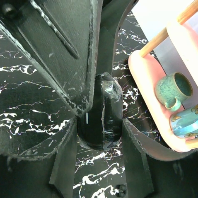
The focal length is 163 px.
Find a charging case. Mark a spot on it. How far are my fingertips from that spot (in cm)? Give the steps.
Where the fingertips would meet: pixel (99, 121), depth ≈ 14.9 cm
Charging case: pixel (106, 106), depth ≈ 12.4 cm
Forward = object depth - fingertip depth = 12.4 - 14.9 = -2.5 cm
Right of the fingertips ≈ 0.5 cm
Down from the fingertips ≈ -1.5 cm
Total distance = √(forward² + right² + down²) = √((-2.5)² + 0.5² + (-1.5)²) = 3.0 cm
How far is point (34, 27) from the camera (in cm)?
9.4
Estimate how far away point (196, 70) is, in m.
0.41
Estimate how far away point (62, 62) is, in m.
0.10
